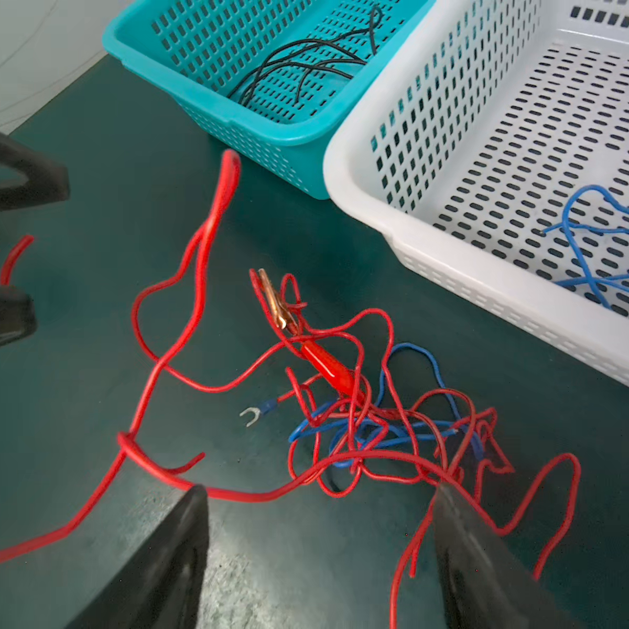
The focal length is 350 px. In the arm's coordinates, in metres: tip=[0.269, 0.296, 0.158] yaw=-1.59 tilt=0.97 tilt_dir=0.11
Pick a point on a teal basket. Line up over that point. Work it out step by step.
Teal basket: at (192, 46)
Spot straight below the gripper: (361, 505)
Gap right in the picture ~ -0.141 m
Gap up in the picture ~ 0.387 m
Picture right, in the arm's axes = (cos(yaw), sin(yaw)) = (cos(-1.59), sin(-1.59)) = (-0.019, -1.000)
Picture up, in the arm's axes = (-sin(yaw), cos(yaw)) = (1.000, -0.019)
Move = gap right * picture right + gap up * picture up = -0.141 * (-0.019, -1.000) + 0.387 * (1.000, -0.019) = (0.390, 0.134) m
Goal = tip + move = (0.269, 0.296) + (0.390, 0.134) = (0.659, 0.430) m
Length of the move = sqrt(0.390**2 + 0.134**2) = 0.412 m
Lined up already (within 0.02 m)? 0.412 >= 0.02, so no
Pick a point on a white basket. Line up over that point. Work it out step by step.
White basket: at (528, 99)
Spot straight below the gripper: (361, 505)
Gap right in the picture ~ 0.165 m
Gap up in the picture ~ 0.291 m
Picture right, in the arm's axes = (cos(yaw), sin(yaw)) = (cos(-1.59), sin(-1.59)) = (-0.019, -1.000)
Picture up, in the arm's axes = (-sin(yaw), cos(yaw)) = (1.000, -0.019)
Move = gap right * picture right + gap up * picture up = 0.165 * (-0.019, -1.000) + 0.291 * (1.000, -0.019) = (0.288, -0.171) m
Goal = tip + move = (0.269, 0.296) + (0.288, -0.171) = (0.557, 0.125) m
Length of the move = sqrt(0.288**2 + (-0.171)**2) = 0.335 m
Lined up already (within 0.02 m)? 0.335 >= 0.02, so no
